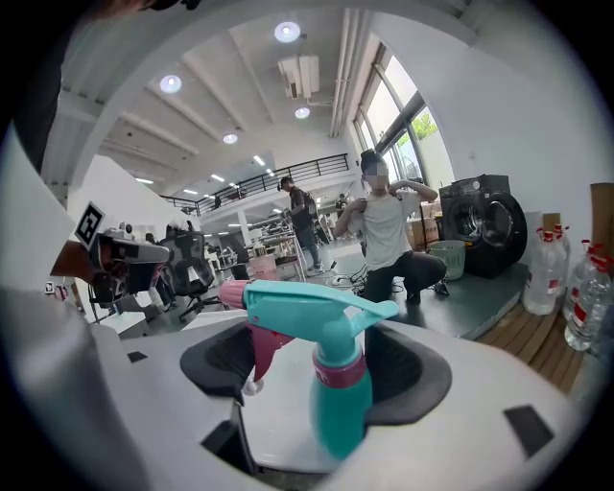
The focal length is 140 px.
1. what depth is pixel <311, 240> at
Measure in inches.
I'd say 87.6 inches.
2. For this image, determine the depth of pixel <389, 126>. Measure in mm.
That's 2909 millimeters.
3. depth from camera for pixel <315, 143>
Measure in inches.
The depth is 236.1 inches.
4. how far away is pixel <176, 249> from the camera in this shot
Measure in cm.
I'd estimate 129.3 centimeters.
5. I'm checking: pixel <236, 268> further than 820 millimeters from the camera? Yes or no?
No
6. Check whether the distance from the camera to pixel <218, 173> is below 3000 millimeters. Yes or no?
No
